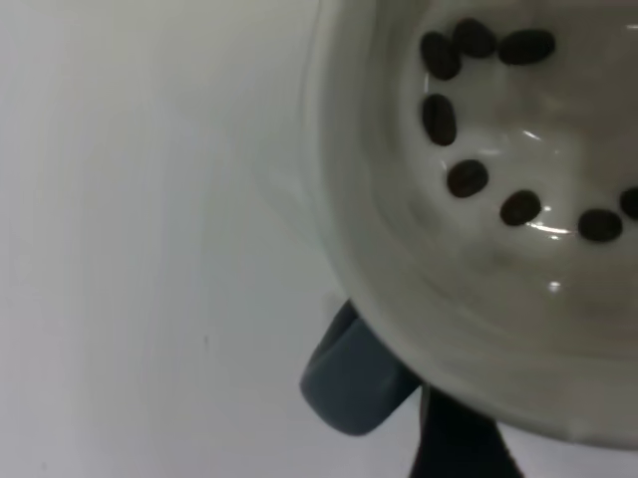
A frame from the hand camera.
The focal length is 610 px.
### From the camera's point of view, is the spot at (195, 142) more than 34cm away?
no

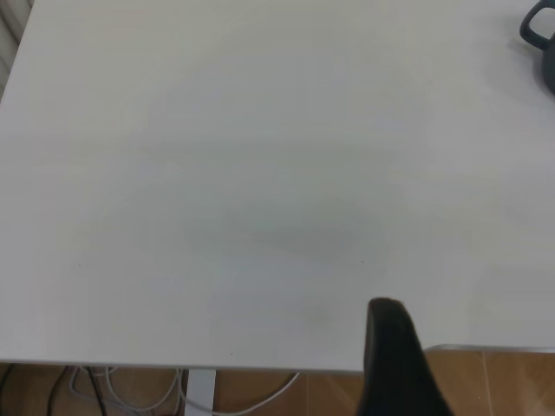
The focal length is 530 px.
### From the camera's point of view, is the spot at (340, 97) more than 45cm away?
yes

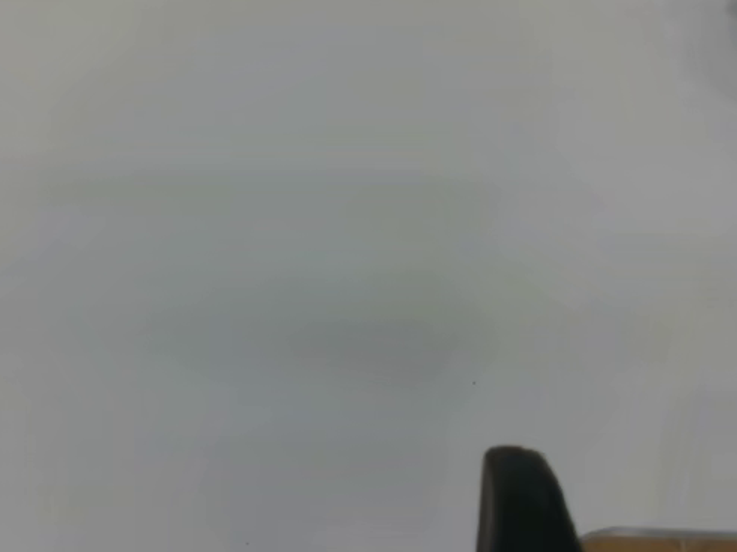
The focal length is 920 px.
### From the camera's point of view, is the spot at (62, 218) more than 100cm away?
no

